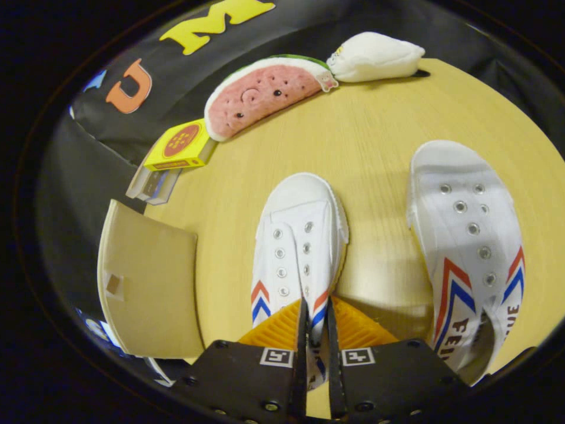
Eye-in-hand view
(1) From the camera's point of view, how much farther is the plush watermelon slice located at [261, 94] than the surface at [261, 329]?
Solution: roughly 196mm
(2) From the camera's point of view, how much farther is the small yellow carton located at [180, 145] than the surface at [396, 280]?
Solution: roughly 310mm
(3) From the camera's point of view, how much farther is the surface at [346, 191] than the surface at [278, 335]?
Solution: roughly 103mm
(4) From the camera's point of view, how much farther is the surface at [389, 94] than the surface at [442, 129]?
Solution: roughly 75mm
